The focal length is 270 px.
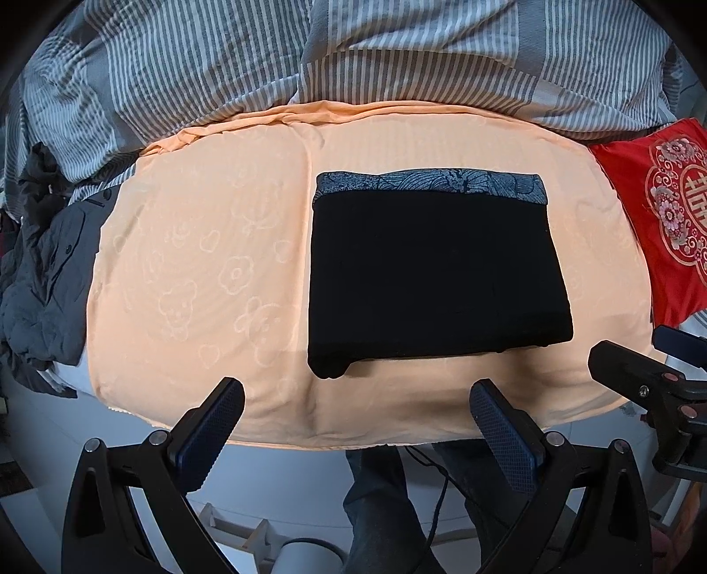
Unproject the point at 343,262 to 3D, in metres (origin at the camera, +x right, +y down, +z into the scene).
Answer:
(-0.011, -0.034, 0.252)

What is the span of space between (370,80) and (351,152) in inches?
5.42

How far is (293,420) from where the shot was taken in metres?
0.323

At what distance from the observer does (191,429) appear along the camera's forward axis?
0.073m

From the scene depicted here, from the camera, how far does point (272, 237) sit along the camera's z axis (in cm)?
34.8

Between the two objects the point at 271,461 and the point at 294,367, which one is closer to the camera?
the point at 294,367

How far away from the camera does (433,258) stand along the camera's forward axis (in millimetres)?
246

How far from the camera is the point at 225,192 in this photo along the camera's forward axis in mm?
360

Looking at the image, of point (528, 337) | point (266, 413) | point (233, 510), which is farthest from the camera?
point (233, 510)

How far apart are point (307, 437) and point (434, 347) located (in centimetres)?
21.8

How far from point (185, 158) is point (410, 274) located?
446 millimetres

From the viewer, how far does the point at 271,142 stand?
0.384m

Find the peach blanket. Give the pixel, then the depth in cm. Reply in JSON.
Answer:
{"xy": [198, 265], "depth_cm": 33.4}

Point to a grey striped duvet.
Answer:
(309,58)

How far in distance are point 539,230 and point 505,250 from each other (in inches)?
2.47

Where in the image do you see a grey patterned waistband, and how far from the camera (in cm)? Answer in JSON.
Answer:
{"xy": [429, 183], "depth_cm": 26.1}

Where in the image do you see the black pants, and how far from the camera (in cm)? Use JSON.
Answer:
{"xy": [435, 278], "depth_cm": 24.2}

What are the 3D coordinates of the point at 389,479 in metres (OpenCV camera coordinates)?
(0.070, 0.357, 0.455)

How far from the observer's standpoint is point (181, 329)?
0.319m

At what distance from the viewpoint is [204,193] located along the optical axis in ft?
1.179

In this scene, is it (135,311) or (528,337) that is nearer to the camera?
(528,337)
